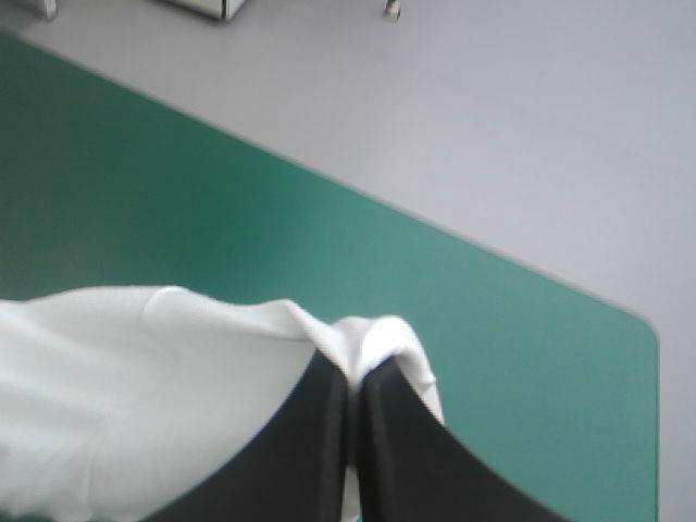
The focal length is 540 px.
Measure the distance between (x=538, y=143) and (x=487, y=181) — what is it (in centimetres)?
15.7

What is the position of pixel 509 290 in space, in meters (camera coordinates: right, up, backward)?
(0.211, -0.071, -0.697)

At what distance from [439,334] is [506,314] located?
0.318ft

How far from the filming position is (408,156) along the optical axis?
2.799 ft

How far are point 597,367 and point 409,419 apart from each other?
65.0cm

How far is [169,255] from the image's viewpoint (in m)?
0.632

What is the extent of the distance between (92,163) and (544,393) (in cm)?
61.9

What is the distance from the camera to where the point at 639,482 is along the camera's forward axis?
22.54 inches

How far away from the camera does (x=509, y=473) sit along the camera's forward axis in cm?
55.3

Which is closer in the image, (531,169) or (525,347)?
(525,347)

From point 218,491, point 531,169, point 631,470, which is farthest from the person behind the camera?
point 531,169

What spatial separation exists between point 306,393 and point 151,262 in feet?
1.878

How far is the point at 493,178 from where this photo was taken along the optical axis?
33.69 inches

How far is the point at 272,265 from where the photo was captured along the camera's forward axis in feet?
2.132

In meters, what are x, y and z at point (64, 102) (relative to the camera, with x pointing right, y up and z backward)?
(-0.389, 0.184, -0.748)

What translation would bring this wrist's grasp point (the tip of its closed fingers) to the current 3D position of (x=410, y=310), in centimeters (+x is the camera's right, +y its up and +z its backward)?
(7.6, -5.8, -52.7)

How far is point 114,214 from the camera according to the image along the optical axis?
65.2cm

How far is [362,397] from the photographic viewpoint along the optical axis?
96 mm

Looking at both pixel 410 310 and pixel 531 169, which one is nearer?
pixel 410 310

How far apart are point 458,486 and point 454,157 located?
835 millimetres

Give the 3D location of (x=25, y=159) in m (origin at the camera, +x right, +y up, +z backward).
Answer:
(-0.401, 0.096, -0.678)

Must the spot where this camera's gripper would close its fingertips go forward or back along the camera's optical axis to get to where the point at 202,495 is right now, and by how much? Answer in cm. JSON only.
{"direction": "back", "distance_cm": 5.9}

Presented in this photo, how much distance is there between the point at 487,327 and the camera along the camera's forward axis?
0.656m

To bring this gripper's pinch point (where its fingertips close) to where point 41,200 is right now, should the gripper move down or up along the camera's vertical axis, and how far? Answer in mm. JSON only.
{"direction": "up", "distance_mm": 74}

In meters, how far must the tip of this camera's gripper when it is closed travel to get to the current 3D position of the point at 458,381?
0.517

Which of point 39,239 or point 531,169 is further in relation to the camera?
point 531,169

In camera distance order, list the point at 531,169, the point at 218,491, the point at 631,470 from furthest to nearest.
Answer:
the point at 531,169
the point at 631,470
the point at 218,491
